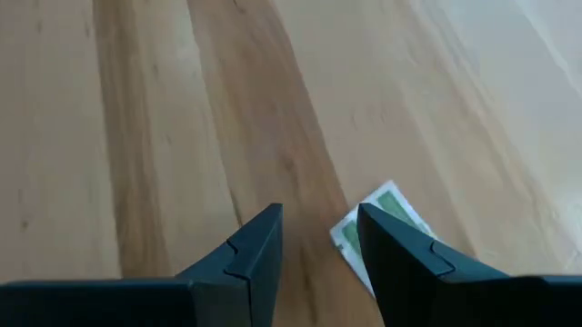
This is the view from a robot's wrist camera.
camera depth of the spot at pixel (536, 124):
14.3 cm
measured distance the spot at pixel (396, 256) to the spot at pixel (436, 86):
10.4 cm
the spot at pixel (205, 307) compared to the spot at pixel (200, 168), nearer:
the spot at pixel (205, 307)
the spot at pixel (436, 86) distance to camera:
14.5 cm
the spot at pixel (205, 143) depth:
12.5 cm
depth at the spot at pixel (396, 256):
7.4 cm
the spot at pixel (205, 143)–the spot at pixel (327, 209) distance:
5.9 cm
